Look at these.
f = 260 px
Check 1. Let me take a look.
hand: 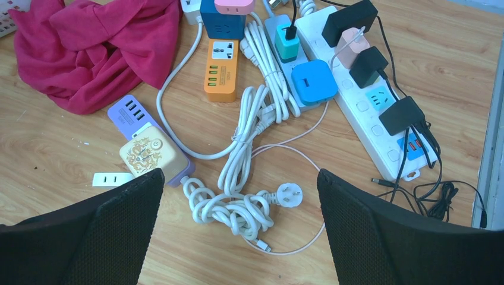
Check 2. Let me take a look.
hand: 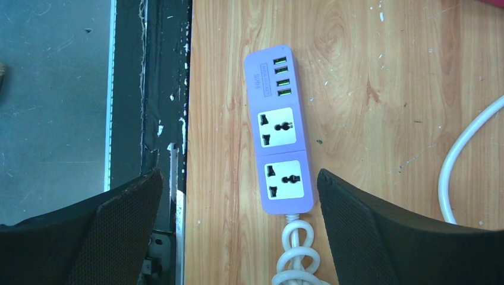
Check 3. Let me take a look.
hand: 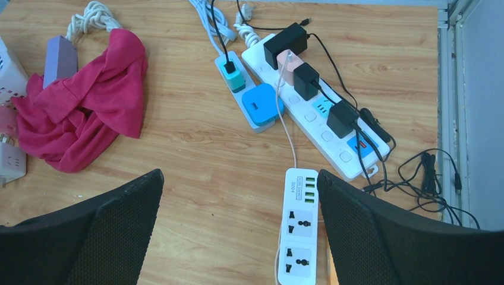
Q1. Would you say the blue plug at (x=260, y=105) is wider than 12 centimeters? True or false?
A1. false

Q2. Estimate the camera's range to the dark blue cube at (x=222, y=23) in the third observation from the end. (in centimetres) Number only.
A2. 39.0

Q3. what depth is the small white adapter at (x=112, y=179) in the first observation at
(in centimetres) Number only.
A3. 30.6

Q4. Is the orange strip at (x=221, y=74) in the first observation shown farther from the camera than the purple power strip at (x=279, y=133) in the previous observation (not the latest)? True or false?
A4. true

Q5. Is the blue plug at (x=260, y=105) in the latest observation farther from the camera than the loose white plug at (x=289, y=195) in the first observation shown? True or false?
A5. true

